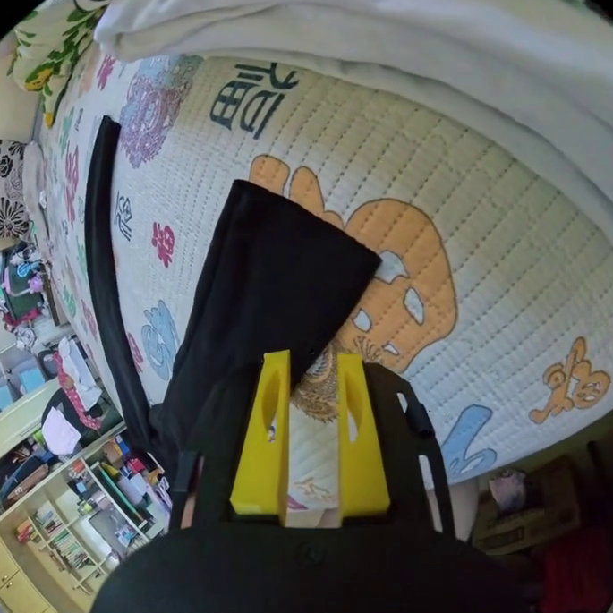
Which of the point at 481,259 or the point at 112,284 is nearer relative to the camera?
the point at 481,259

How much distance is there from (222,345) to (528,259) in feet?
0.89

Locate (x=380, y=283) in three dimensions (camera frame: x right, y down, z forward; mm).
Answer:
(49, -17, 167)

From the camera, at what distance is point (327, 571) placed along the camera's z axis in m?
0.03

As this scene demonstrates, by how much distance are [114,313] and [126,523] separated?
3085 millimetres

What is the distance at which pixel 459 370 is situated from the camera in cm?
15.2

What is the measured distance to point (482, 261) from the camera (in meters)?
0.13

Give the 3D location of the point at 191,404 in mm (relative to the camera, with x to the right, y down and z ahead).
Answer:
(-174, 138, 336)

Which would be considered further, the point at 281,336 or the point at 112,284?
the point at 112,284

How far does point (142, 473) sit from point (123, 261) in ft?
10.85

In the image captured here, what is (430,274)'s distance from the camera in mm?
149

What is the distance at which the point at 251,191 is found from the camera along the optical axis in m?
0.19

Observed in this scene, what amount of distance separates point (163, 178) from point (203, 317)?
0.17 metres

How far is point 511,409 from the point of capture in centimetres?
13.5

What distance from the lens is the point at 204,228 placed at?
0.24 m

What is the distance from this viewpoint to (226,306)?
9.27 inches

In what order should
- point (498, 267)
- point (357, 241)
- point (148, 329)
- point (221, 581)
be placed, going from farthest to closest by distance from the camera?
1. point (148, 329)
2. point (357, 241)
3. point (498, 267)
4. point (221, 581)

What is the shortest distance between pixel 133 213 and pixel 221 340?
0.24 meters

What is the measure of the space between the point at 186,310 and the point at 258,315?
13.1 cm

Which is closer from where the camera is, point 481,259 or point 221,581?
point 221,581

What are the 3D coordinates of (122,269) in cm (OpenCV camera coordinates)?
(-32.1, -7.9, 38.2)

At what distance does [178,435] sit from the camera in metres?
0.41

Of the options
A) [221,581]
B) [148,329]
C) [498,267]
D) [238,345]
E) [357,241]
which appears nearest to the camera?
[221,581]
